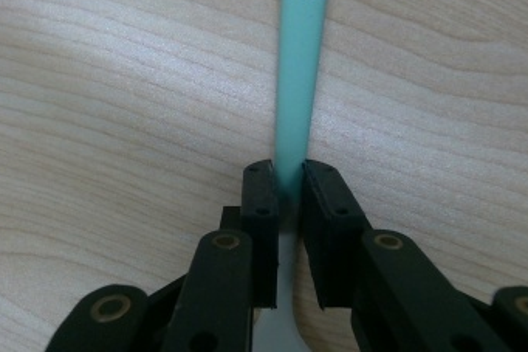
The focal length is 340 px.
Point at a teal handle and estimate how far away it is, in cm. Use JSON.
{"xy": [302, 55], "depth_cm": 10.4}
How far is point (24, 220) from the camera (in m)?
0.114
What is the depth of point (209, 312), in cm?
5.1
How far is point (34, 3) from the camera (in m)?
0.113
